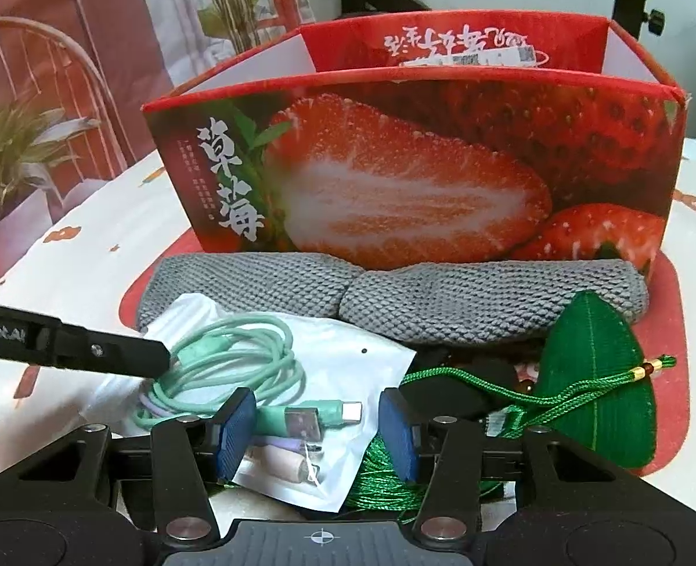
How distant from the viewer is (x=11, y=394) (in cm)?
24.8

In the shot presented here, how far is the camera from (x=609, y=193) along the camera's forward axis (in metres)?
0.16

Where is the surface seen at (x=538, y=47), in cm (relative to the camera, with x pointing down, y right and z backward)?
(-20.1, 16.6, -30.7)

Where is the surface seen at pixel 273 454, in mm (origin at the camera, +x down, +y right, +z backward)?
(65, -28, -153)

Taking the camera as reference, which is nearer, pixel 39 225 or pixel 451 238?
pixel 451 238

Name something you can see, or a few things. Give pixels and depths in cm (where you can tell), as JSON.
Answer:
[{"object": "cable plugs", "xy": [314, 416]}, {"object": "red strawberry box", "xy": [425, 172], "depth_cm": 19.9}, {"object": "green leaf-shaped pouch", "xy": [597, 370], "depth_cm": 13.3}, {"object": "bag", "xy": [338, 358], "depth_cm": 19.2}]

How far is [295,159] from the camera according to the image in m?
0.23

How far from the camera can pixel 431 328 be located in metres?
0.20

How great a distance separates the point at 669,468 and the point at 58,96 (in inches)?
25.85

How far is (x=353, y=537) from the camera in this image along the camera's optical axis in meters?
0.06

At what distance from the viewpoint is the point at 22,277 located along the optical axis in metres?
0.38

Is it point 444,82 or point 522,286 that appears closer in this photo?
point 444,82

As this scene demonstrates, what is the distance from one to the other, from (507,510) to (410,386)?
6.6cm

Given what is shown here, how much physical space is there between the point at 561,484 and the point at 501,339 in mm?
118

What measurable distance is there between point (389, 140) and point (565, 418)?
0.14 meters

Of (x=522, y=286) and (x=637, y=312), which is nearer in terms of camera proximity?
(x=637, y=312)

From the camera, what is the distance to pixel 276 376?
0.18m

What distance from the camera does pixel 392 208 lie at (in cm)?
22.1
